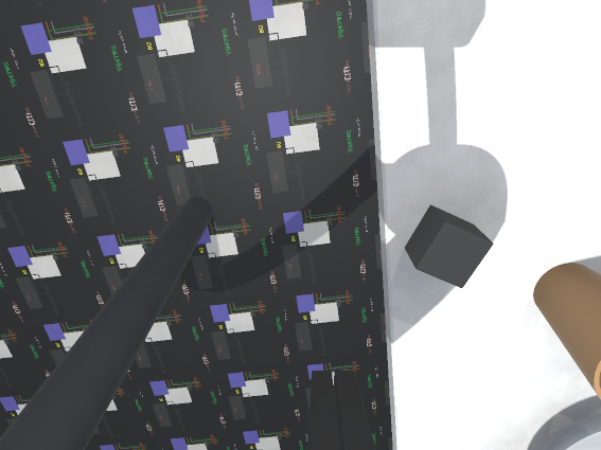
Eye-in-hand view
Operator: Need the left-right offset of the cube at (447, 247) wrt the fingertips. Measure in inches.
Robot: Right: 3.5 in
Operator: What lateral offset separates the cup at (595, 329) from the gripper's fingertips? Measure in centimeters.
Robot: Right: 16.9 cm
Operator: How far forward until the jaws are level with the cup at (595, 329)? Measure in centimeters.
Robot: 11.9 cm
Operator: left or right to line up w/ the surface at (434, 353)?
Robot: Right
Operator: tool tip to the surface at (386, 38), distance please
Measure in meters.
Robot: 0.224 m
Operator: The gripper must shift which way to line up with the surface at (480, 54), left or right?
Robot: Right
